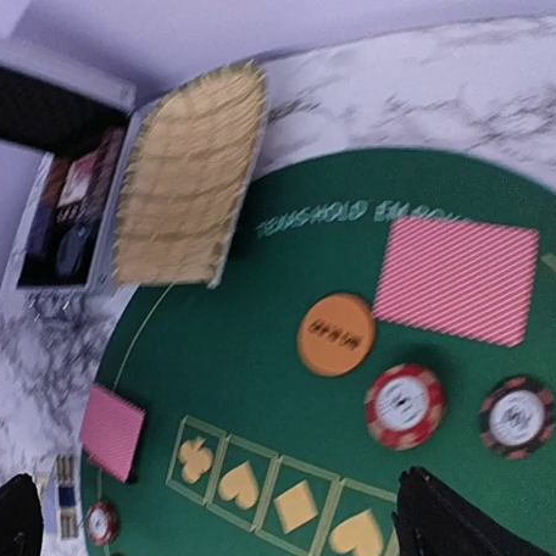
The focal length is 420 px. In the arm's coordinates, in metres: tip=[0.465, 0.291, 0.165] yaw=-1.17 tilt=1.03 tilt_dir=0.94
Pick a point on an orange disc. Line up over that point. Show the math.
Orange disc: at (337, 334)
Going straight down, the gripper lands at: (399, 460)
Gap right in the picture ≈ -0.031 m
Gap up in the picture ≈ 0.078 m
Picture right, in the arm's axes = (cos(yaw), sin(yaw)) = (cos(-1.17), sin(-1.17)) = (0.390, -0.921)
Picture up, in the arm's axes = (-sin(yaw), cos(yaw)) = (0.921, 0.390)
Move = gap right × picture right + gap up × picture up = -0.031 × (0.390, -0.921) + 0.078 × (0.921, 0.390) = (0.060, 0.059) m
Target = tip + move = (0.465, 0.291) + (0.060, 0.059) = (0.525, 0.350) m
Distance to move = √(0.060² + 0.059²) = 0.084 m
Lined up to begin with (within 0.02 m)? 0.084 ≥ 0.02, so no
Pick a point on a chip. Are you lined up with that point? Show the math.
Chip: at (406, 401)
Going straight down, the gripper lands at: (399, 460)
Gap right in the picture ≈ 0.011 m
Gap up in the picture ≈ 0.031 m
Picture right, in the arm's axes = (cos(yaw), sin(yaw)) = (cos(-1.17), sin(-1.17)) = (0.390, -0.921)
Picture up, in the arm's axes = (-sin(yaw), cos(yaw)) = (0.921, 0.390)
Move = gap right × picture right + gap up × picture up = 0.011 × (0.390, -0.921) + 0.031 × (0.921, 0.390) = (0.033, 0.002) m
Target = tip + move = (0.465, 0.291) + (0.033, 0.002) = (0.498, 0.293) m
Distance to move = √(0.033² + 0.002²) = 0.033 m
Lined up (within 0.02 m)? 0.033 ≥ 0.02, so no
